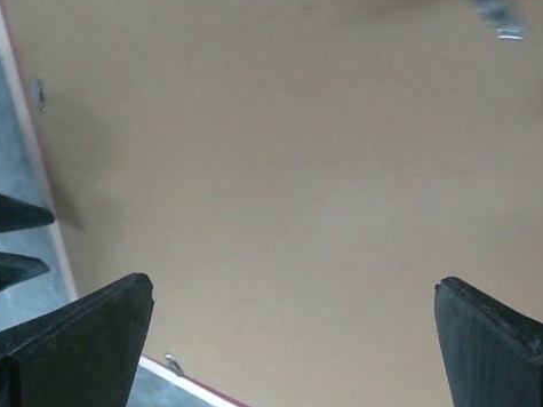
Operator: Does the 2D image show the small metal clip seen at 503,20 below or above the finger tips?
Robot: above
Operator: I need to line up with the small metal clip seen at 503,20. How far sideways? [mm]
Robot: 75 mm to the right
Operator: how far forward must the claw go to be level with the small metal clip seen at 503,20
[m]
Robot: 0.090 m
